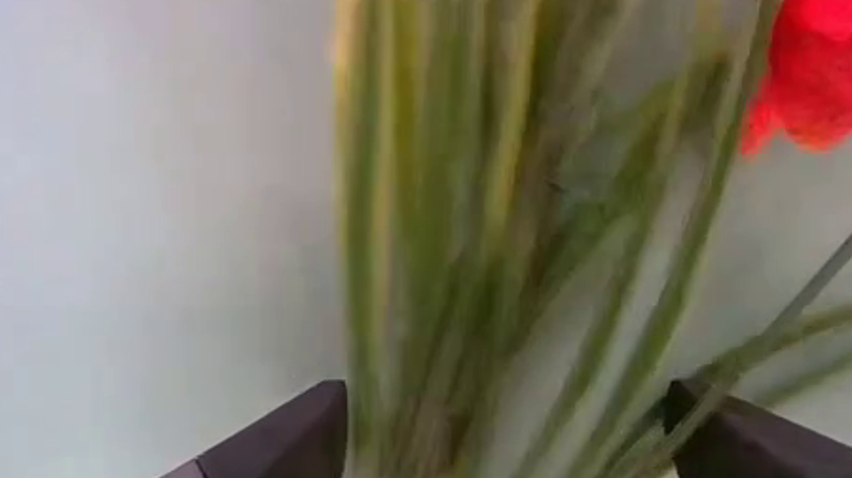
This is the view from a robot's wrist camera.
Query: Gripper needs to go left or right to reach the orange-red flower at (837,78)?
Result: Right
